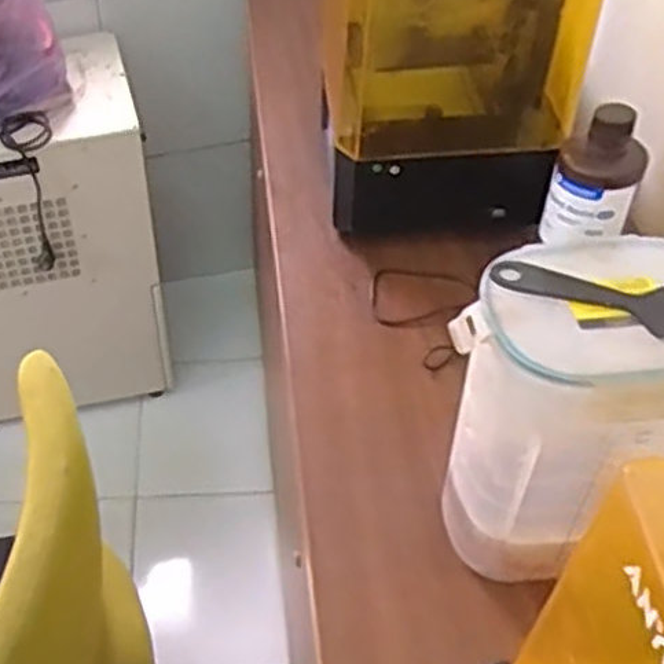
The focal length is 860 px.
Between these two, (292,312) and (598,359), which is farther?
(292,312)

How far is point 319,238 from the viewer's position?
1138 millimetres

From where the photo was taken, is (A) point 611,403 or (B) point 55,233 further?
(B) point 55,233

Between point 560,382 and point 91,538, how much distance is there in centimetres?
53.3

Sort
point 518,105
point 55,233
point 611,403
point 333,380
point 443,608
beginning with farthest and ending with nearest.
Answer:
point 55,233 → point 518,105 → point 333,380 → point 443,608 → point 611,403

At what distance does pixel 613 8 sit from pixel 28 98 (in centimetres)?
97.9

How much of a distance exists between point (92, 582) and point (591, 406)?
574 mm

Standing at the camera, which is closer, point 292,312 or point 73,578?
point 73,578

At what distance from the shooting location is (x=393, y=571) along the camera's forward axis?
2.555ft

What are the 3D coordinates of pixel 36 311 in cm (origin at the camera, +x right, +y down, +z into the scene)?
(-62.9, -4.5, 176.6)

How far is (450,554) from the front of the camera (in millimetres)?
817

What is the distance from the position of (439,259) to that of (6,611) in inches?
26.16

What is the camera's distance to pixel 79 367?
1902 mm

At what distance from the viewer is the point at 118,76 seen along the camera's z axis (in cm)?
167.9

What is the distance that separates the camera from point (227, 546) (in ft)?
6.56

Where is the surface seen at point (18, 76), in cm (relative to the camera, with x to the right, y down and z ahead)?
(-57.2, -46.7, 152.7)

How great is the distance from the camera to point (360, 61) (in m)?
1.00

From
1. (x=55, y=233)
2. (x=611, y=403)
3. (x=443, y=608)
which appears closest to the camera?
(x=611, y=403)

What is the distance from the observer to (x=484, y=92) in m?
1.12

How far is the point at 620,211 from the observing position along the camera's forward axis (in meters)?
0.99

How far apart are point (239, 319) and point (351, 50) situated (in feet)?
4.50

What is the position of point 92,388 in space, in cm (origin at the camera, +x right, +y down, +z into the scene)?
(-56.0, 13.2, 195.4)

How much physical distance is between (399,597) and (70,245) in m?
1.14
